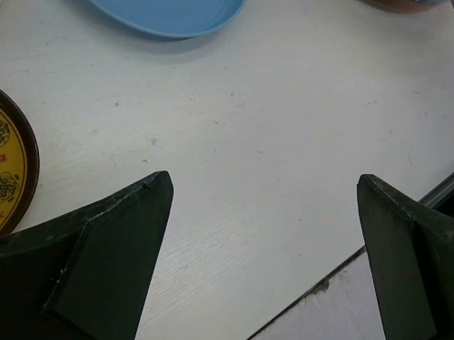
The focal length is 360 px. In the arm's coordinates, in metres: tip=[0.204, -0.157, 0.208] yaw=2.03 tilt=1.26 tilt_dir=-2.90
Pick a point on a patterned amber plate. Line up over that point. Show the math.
Patterned amber plate: pixel (14, 149)
Where the gripper would land: (144, 218)
Gap right in the image ≈ -0.099 m
Gap up in the image ≈ 0.042 m
Image right, in the arm's axes = (cos(yaw), sin(yaw)) = (cos(2.03), sin(2.03)) = (-0.443, 0.896)
Image up, in the arm's axes = (-sin(yaw), cos(yaw)) = (-0.896, -0.443)
Move = gap right × image right + gap up × image up = -0.099 × (-0.443, 0.896) + 0.042 × (-0.896, -0.443) = (0.006, -0.107) m
Target = tip + move = (0.204, -0.157) + (0.006, -0.107) = (0.210, -0.264) m
Length of the move = √(0.006² + (-0.107)²) = 0.107 m
Lined up already (within 0.02 m)? 0.107 ≥ 0.02, so no
